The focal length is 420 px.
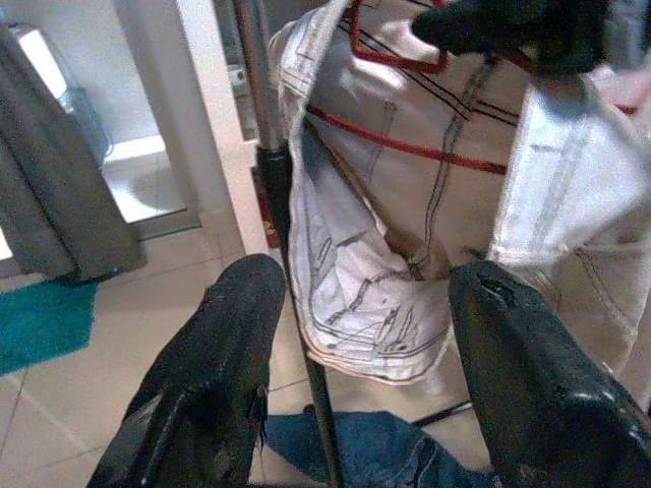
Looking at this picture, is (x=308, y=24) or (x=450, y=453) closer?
(x=308, y=24)

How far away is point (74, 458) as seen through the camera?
851 mm

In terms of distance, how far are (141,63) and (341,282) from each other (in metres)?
0.91

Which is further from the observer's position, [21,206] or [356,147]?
[21,206]

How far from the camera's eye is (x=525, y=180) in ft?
0.76

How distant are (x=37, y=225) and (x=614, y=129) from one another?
3.771 feet

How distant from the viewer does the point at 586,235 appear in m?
0.25

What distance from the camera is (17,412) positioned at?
92.8 centimetres

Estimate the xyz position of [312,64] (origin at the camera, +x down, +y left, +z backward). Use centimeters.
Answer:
(-12.4, 1.2, -28.7)

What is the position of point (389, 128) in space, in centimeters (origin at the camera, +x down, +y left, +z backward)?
(-10.1, -5.2, -36.7)

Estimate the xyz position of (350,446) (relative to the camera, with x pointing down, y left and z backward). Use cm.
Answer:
(40.0, -3.8, -80.9)

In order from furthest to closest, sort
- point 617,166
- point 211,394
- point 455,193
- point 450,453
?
point 450,453 > point 455,193 > point 617,166 > point 211,394

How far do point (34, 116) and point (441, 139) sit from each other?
949mm

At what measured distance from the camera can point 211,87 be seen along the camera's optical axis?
0.81 metres

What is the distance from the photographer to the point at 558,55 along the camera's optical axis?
0.20 meters

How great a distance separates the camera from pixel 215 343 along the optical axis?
0.215 ft

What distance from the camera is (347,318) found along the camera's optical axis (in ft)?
1.38

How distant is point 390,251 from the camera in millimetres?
464

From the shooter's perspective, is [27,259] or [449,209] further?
[27,259]

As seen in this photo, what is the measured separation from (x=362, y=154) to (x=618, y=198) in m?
0.22

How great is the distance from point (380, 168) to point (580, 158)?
0.636ft

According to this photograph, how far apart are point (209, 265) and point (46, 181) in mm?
457

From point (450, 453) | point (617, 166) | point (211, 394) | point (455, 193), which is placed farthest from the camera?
point (450, 453)
